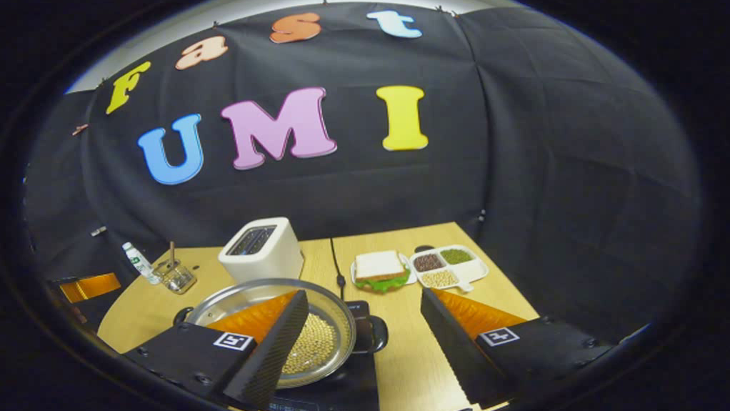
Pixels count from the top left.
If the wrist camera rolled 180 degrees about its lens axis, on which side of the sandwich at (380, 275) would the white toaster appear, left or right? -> Right.
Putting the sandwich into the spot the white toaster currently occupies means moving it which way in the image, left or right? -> Left.
